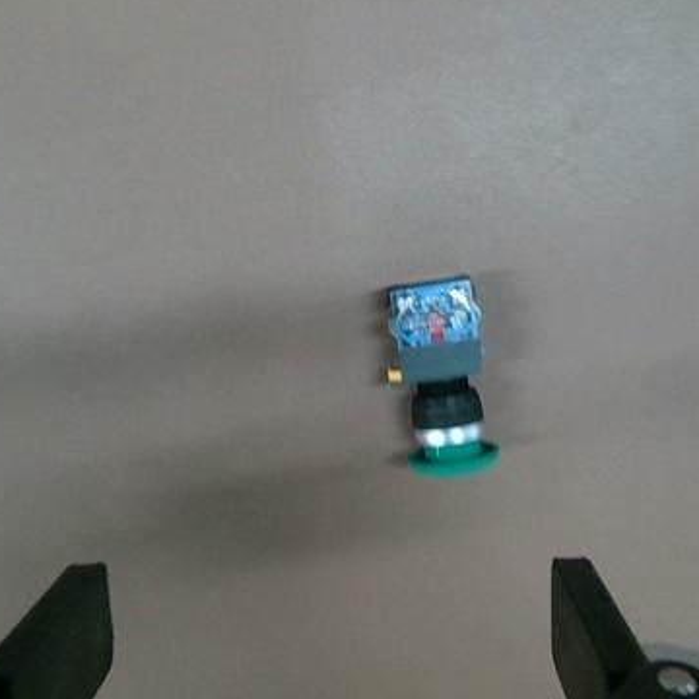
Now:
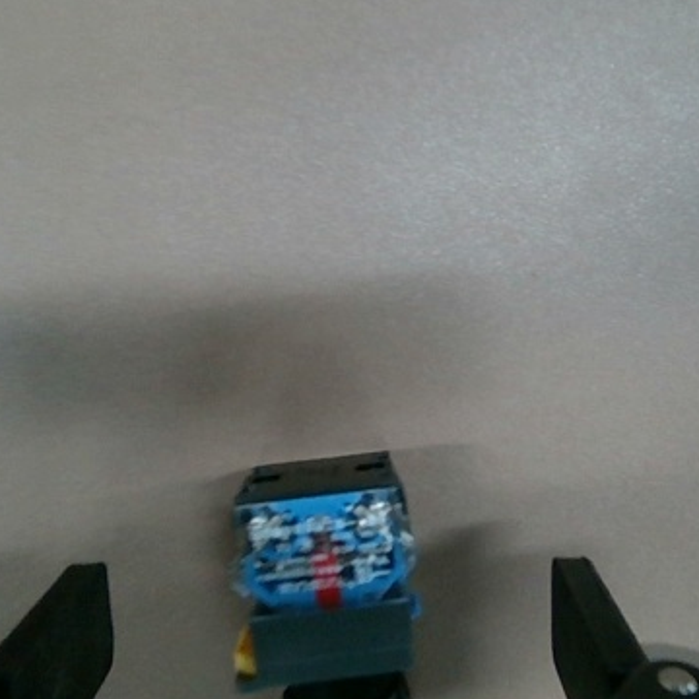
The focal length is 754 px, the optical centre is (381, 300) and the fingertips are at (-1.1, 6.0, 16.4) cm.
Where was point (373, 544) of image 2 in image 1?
[459, 310]
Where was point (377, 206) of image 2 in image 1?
[454, 139]
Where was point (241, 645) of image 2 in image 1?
[392, 366]
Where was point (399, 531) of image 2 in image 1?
[472, 303]
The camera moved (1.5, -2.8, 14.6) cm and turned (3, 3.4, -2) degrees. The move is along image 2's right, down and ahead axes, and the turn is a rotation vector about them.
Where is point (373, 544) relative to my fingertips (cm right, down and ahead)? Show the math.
Match in image 1: (459, 310)
Lens distortion: small
With the camera's turn undone = (459, 310) rotated by (-3, -3.4, 2) degrees = (413, 351)
Parallax in y = 351 - 544 = -193 px
Pixels from centre = 351 - 300 = 51 px
Depth = (focal length * move down - pixels from centre * move ahead) / parallax = (754 * (-2.8) - 51 * 14.6) / (-193) = (-2111.2 - 744.6) / (-193) = -2855.8 / (-193) = 14.8 cm
Right of the camera = (x - centre x) * depth / focal length = (373 - 381) * 14.8 / 754 = -0.2 cm
Down from the camera = (y - centre y) * depth / focal length = (544 - 300) * 14.8 / 754 = 4.8 cm
Offset = (right, down, depth) - fingertips = (-0.2, 4.8, 14.8) - (-1.1, 6.0, 16.4) = (0.9, -1.2, -1.6) cm
Between the fingers? maybe
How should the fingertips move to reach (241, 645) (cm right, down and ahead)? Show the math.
Match in image 1: (392, 366)
Lens distortion: small
With the camera's turn undone = (392, 366) rotated by (-3, -3.4, 2) degrees = (344, 406)
Parallax in y = 406 - 645 = -239 px
Pixels from centre = 406 - 300 = 106 px
Depth = (focal length * move down - pixels from centre * move ahead) / parallax = (754 * (-2.8) - 106 * 14.6) / (-239) = (-2111.2 - 1547.6) / (-239) = -3658.8 / (-239) = 15.3 cm
Right of the camera = (x - centre x) * depth / focal length = (241 - 381) * 15.3 / 754 = -2.8 cm
Down from the camera = (y - centre y) * depth / focal length = (645 - 300) * 15.3 / 754 = 7.0 cm
Offset = (right, down, depth) - fingertips = (-2.8, 7.0, 15.3) - (-1.1, 6.0, 16.4) = (-1.7, 1.0, -1.1) cm
Between the fingers? yes
